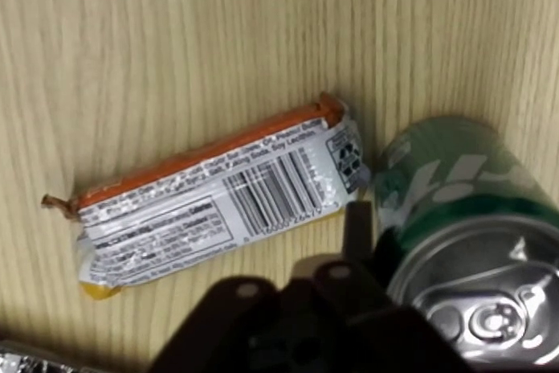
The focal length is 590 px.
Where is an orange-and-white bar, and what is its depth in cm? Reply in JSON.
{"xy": [156, 233], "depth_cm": 21.5}
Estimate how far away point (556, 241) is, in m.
0.138
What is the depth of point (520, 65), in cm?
22.6
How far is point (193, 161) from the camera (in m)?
0.210
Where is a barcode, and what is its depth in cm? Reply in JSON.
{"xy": [277, 191], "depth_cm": 21.0}
